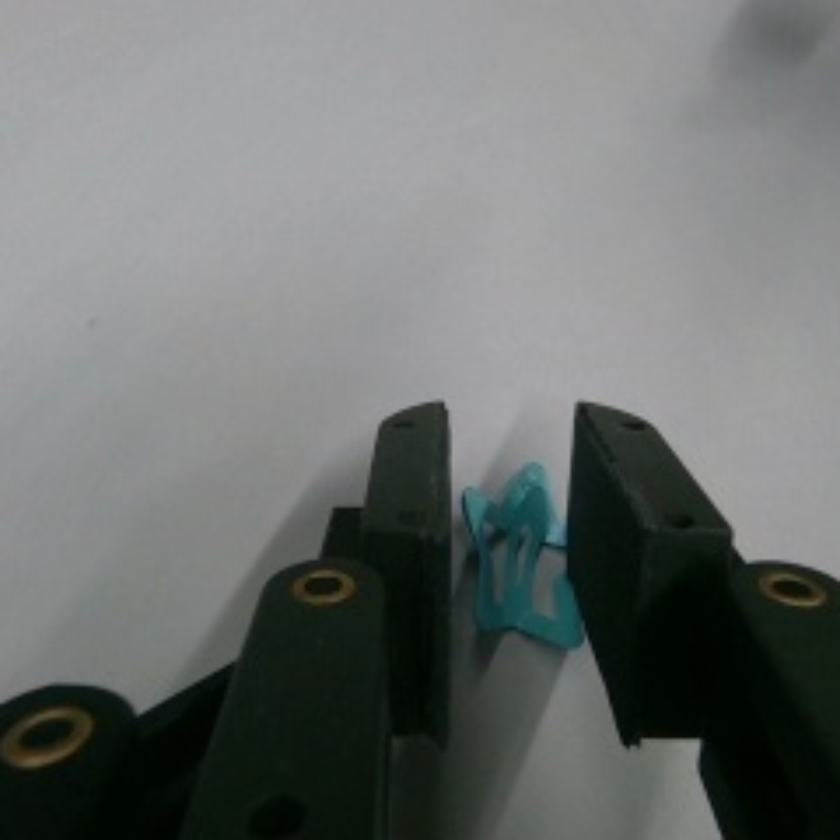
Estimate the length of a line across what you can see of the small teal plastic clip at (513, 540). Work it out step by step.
Real span ≈ 2.2 cm
Endpoints: (504, 485), (531, 637)
Apparent span = √((531 − 504)² + (637 − 485)²) = 154 px
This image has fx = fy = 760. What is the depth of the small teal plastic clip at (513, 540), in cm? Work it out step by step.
Depth = focal length × real span / apparent span = 760 × 2.2 / 154 = 10.9 cm
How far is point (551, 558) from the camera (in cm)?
11.2
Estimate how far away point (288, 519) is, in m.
0.111
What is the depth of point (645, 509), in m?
0.074
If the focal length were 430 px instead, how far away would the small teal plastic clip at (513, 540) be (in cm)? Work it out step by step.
Depth = focal length × real span / apparent span = 430 × 2.2 / 154 = 6.1 cm
